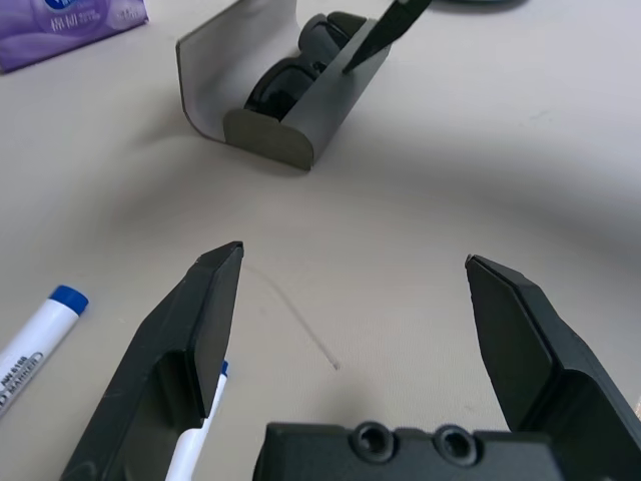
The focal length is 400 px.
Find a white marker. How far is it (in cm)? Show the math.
Location: (25, 355)
Endpoints: (16, 335), (46, 359)
Size in the image = √((46 − 16)² + (359 − 335)²) = 38 px
True size ≈ 1.4 cm
Distance = focal length × true size / size in the image = 400 × 1.4 / 38 = 14.7 cm
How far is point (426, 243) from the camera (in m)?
0.205
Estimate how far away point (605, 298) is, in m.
0.190
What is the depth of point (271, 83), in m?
0.239
